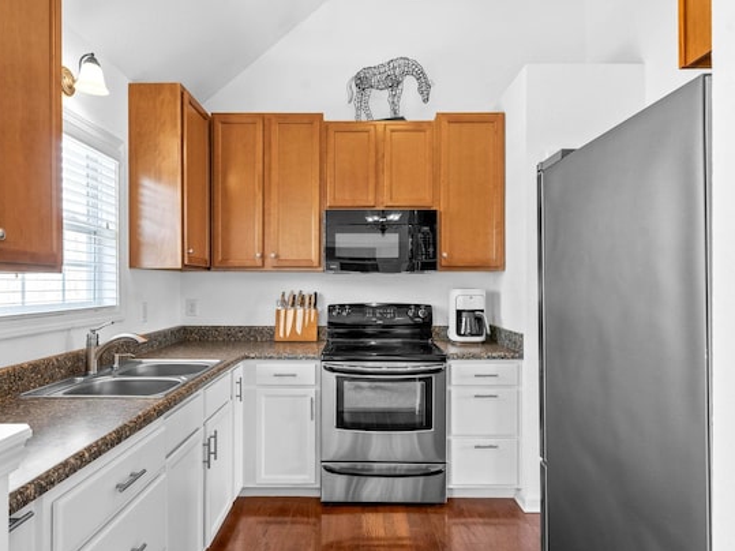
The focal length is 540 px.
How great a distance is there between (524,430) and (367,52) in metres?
2.62

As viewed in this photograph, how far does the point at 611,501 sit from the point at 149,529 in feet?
4.42

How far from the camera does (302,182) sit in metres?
3.38

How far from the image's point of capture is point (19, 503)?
0.99 metres

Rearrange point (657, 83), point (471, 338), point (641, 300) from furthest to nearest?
point (471, 338) > point (657, 83) > point (641, 300)

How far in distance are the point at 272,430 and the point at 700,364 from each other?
8.48 ft

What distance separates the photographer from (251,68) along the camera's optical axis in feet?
12.1

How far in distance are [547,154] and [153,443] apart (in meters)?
2.40

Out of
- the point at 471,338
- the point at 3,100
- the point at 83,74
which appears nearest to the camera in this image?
the point at 3,100

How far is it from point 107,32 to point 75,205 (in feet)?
2.57

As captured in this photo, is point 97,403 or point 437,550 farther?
point 437,550

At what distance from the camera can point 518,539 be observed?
8.69 ft

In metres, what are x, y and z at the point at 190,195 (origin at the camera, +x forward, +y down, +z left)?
(2.94, -0.44, 0.97)

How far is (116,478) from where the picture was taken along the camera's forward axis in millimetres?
1426

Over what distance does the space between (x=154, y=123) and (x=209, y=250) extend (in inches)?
32.5

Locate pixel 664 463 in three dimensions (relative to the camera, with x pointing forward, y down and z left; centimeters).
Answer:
(82, 28, -45)

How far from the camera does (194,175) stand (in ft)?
9.93

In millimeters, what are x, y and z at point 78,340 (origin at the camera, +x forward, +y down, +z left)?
(2292, 277, 1238)

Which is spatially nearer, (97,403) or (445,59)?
(97,403)

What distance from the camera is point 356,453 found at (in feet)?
9.78

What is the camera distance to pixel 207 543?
238 centimetres

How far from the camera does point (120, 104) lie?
8.92 ft

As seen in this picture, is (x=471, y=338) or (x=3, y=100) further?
(x=471, y=338)
